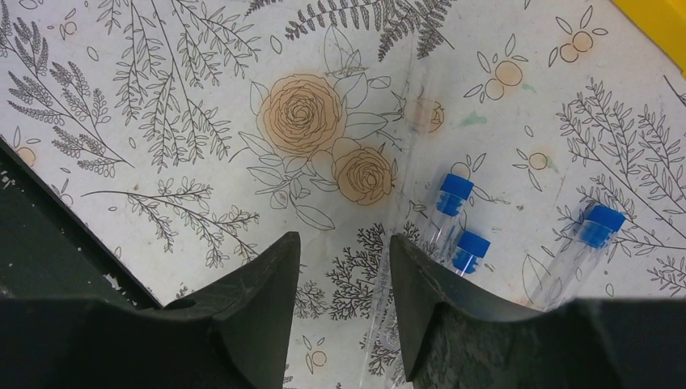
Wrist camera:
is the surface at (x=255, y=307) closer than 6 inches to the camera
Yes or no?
yes

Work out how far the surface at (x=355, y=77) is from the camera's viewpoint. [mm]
Depth: 165 millimetres.

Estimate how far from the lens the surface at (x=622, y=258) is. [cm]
About 16.3 centimetres from the camera.

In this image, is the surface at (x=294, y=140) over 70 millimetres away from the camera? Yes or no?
yes

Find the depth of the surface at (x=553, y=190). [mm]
Estimated at 163 millimetres.

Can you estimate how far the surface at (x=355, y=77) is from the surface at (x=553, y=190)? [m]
roughly 0.107 metres

